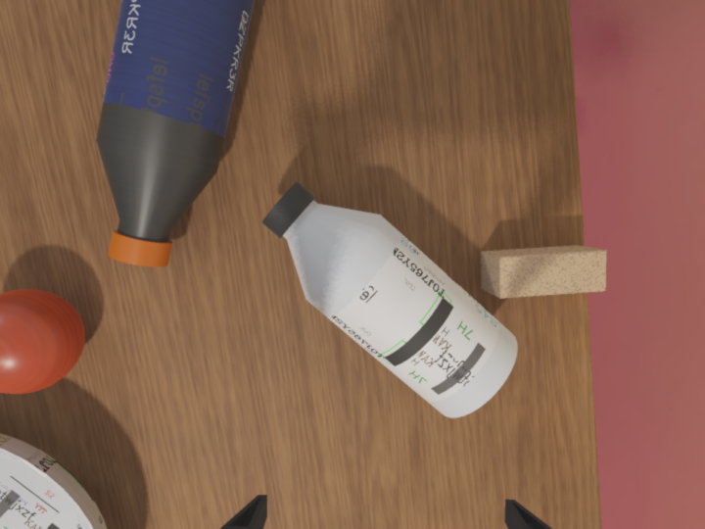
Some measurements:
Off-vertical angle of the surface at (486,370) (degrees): 79
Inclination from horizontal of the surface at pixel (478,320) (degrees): 48
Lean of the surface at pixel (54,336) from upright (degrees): 28
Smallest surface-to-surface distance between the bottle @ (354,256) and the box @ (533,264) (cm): 1
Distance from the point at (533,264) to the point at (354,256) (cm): 11
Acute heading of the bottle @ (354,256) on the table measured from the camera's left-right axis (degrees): 42
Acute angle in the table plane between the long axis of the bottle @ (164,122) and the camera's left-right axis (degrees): 76
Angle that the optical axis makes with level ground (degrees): 82
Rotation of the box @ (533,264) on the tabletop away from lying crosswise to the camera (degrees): 3
